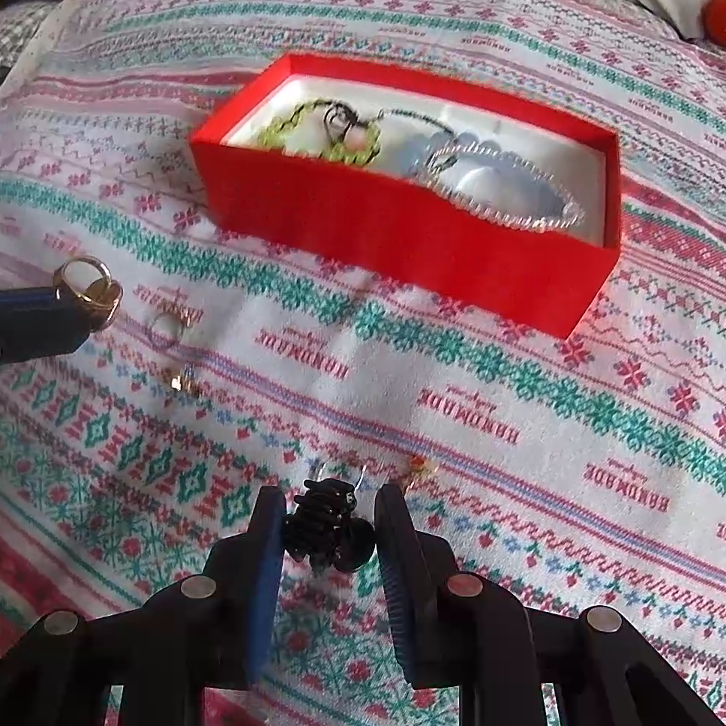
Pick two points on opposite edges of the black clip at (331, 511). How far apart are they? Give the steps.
Real size: about 2.3 cm
Edge pixels: (325, 568), (335, 478)
Size in the image = sqrt((335 - 325)^2 + (568 - 478)^2) = 91 px
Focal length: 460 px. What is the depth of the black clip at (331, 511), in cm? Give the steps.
Distance from the camera = focal length * real size / size in the image = 460 * 2.3 / 91 = 11.6 cm
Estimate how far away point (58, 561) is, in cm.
14.2
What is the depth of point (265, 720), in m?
0.12
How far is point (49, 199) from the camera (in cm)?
22.1
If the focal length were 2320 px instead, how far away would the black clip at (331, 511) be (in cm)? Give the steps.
Distance from the camera = focal length * real size / size in the image = 2320 * 2.3 / 91 = 58.6 cm
